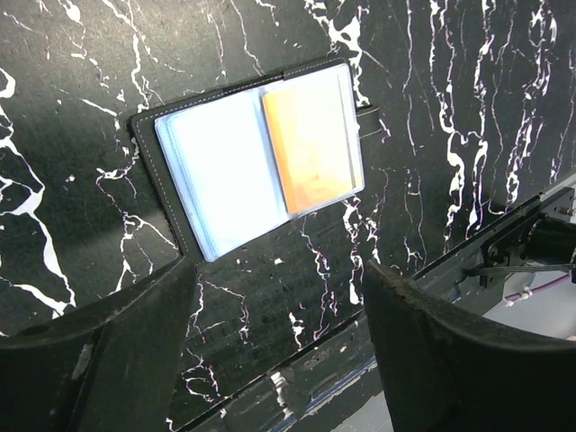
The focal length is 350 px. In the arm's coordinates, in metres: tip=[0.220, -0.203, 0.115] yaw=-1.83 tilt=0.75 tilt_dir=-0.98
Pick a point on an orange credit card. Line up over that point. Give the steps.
Orange credit card: at (310, 145)
Going straight down, the gripper lands at: (205, 209)
Error right in the picture ≈ 0.077 m
Error up in the picture ≈ 0.035 m
Picture right, in the arm's axes = (cos(yaw), sin(yaw)) = (cos(-1.83), sin(-1.83)) = (-0.256, -0.967)
Picture up, in the arm's axes = (-sin(yaw), cos(yaw)) = (0.967, -0.256)
Move = error right × picture right + error up × picture up = 0.077 × (-0.256, -0.967) + 0.035 × (0.967, -0.256) = (0.014, -0.083) m
New position = tip + move = (0.220, -0.203) + (0.014, -0.083) = (0.234, -0.286) m
Distance to move = √(0.014² + (-0.083)²) = 0.084 m
Lined up to begin with (within 0.02 m)? 0.084 ≥ 0.02, so no
